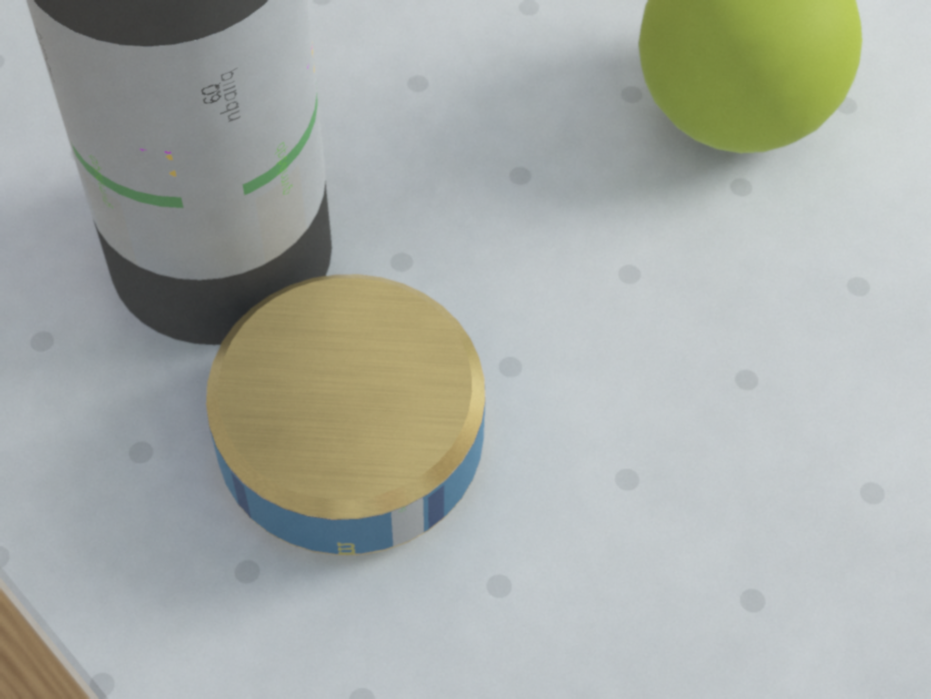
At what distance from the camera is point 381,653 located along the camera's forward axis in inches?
20.65

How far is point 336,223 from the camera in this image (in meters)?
0.603

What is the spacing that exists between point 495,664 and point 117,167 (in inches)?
7.21

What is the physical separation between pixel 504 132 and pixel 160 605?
20.9 cm

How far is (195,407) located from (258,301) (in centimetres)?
4.0

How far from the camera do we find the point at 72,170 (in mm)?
614

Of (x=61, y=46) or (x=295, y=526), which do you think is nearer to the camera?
(x=61, y=46)

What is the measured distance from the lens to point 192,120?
47.6 centimetres

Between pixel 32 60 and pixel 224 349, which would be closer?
pixel 224 349

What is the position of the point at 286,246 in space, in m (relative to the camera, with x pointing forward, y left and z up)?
(0.548, 0.056, 0.032)

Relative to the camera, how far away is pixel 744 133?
0.584 m

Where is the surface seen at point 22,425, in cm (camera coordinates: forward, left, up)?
(56.2, 14.2, -2.4)

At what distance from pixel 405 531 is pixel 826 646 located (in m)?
0.131

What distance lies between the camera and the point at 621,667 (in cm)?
52.3

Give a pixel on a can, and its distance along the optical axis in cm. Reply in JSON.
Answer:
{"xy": [347, 413], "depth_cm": 52.6}

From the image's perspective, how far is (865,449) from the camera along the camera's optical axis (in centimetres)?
56.1

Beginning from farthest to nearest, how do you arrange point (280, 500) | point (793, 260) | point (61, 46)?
point (793, 260), point (280, 500), point (61, 46)

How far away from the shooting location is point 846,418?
1.858 ft
